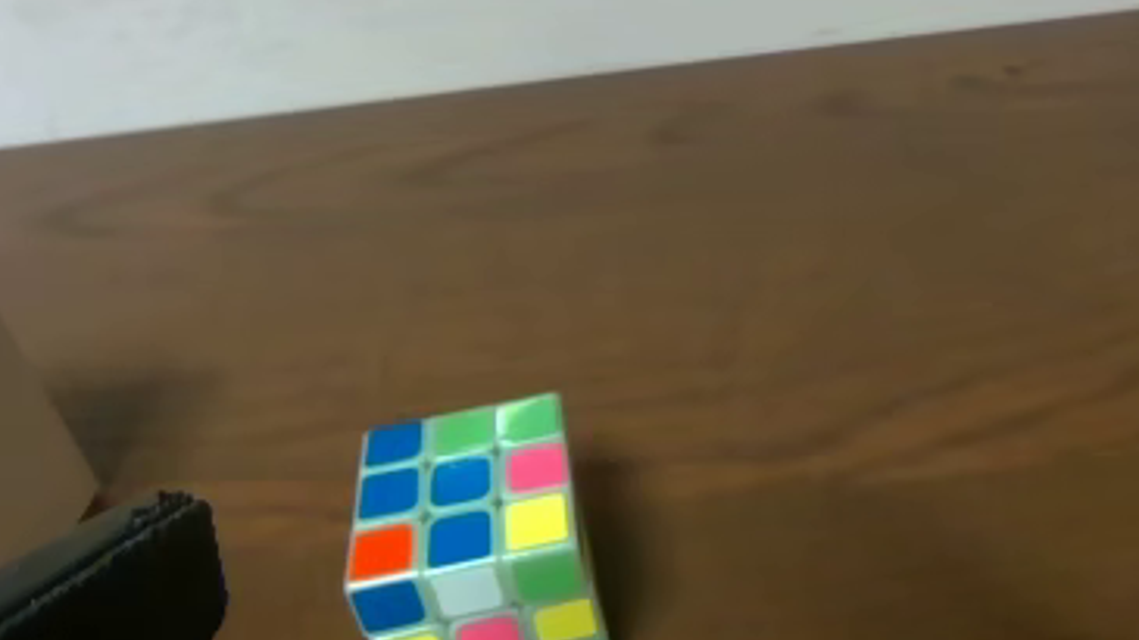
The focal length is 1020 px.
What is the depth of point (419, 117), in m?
0.593
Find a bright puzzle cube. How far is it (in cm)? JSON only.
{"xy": [466, 563], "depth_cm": 23.9}
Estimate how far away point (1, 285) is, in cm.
48.4
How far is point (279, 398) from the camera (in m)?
0.388
